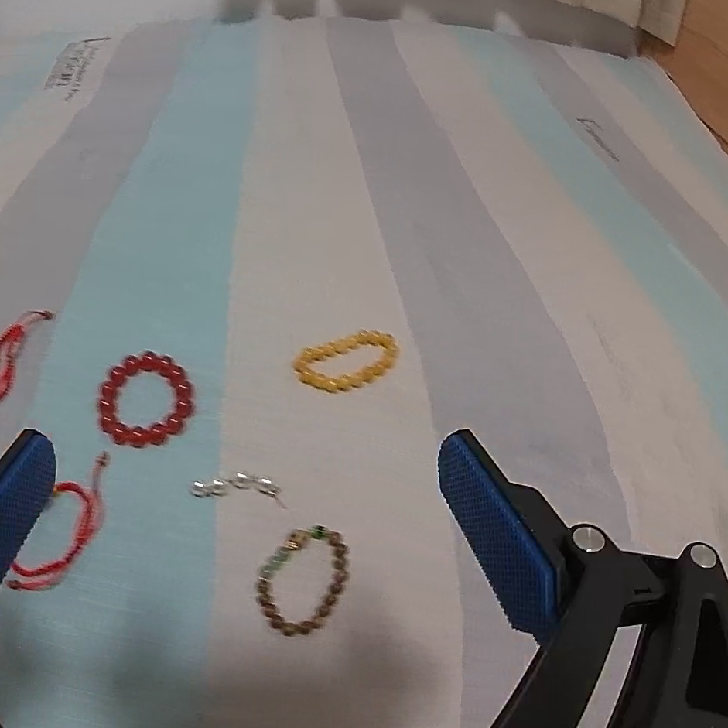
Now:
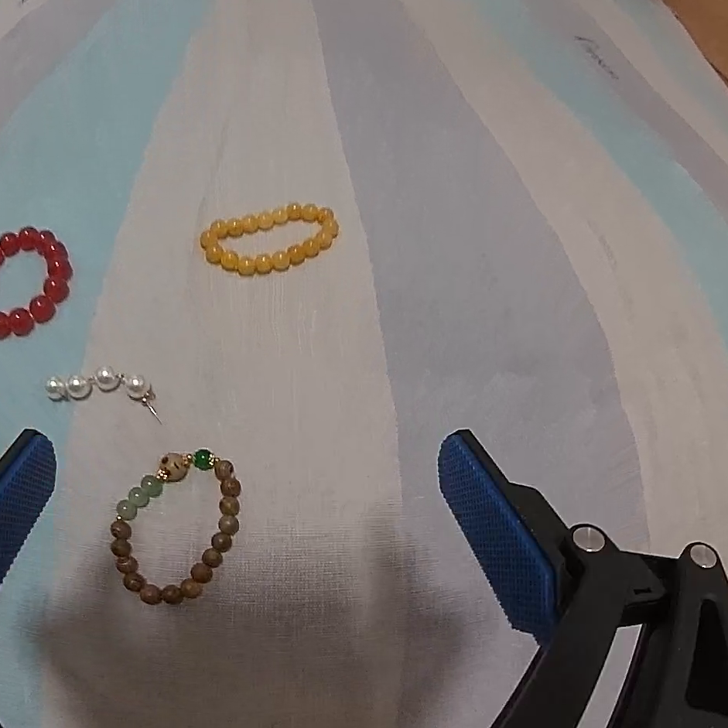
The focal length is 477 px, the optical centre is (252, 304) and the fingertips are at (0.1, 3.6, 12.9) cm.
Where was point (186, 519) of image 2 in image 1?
[310, 575]
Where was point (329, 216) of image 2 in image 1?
[390, 340]
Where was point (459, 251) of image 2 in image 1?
[489, 361]
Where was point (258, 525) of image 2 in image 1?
[365, 579]
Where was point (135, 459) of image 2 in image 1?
[270, 536]
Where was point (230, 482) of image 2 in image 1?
[339, 546]
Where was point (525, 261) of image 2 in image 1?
[540, 363]
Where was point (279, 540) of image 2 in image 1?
[377, 585]
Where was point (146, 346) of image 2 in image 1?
[266, 452]
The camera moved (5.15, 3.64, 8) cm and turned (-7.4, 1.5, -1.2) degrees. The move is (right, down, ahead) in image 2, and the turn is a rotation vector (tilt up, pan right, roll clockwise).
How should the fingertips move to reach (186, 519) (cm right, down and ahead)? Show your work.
Same point in image 1: (310, 575)
Lens distortion: too large to triangulate
Depth ~ 18.1 cm
Right of the camera ~ -2.7 cm
Down from the camera ~ 8.9 cm
Offset = (right, down, depth) - fingertips = (-2.7, 8.9, 18.1) - (0.1, 3.6, 12.9) = (-2.8, 5.3, 5.2) cm
Would the fingertips close on that exact spot? no
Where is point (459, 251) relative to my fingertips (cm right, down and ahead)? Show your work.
Same point in image 1: (489, 361)
Lens distortion: too large to triangulate
Depth ~ 27.1 cm
Right of the camera ~ 12.7 cm
Down from the camera ~ -3.2 cm
Offset = (right, down, depth) - fingertips = (12.7, -3.2, 27.1) - (0.1, 3.6, 12.9) = (12.6, -6.8, 14.2) cm
Would the fingertips close on that exact spot? no
